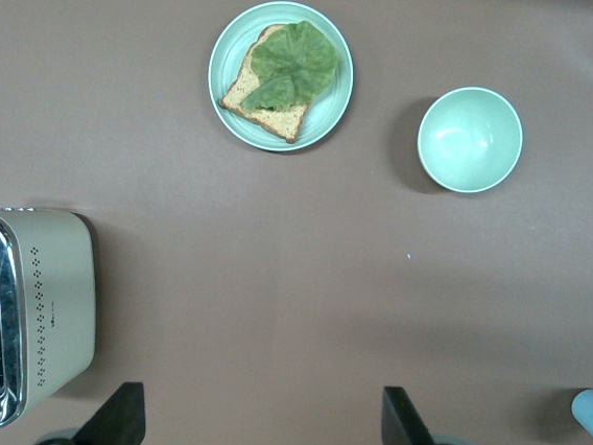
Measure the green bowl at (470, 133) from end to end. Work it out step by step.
Real size ≈ 13.7 cm
Opposite edges: (434, 103), (506, 176)
Apparent size = √((506 − 434)² + (176 − 103)²) = 103 px
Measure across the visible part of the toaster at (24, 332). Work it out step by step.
Real size ≈ 25.0 cm
Opposite edges: (24, 208), (24, 413)
Apparent size = 413 − 208 = 205 px
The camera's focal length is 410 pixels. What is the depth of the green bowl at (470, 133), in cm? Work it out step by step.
Depth = focal length × real size ÷ apparent size = 410 × 13.7 ÷ 103 = 54.5 cm
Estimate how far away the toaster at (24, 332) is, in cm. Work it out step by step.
Depth = focal length × real size ÷ apparent size = 410 × 25.0 ÷ 205 = 50.0 cm
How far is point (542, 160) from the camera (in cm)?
57.4
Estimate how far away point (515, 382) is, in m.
0.610
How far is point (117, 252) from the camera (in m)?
0.612
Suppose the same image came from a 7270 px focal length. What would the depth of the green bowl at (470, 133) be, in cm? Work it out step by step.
Depth = focal length × real size ÷ apparent size = 7270 × 13.7 ÷ 103 = 967.0 cm
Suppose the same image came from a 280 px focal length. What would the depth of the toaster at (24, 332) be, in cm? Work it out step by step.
Depth = focal length × real size ÷ apparent size = 280 × 25.0 ÷ 205 = 34.1 cm
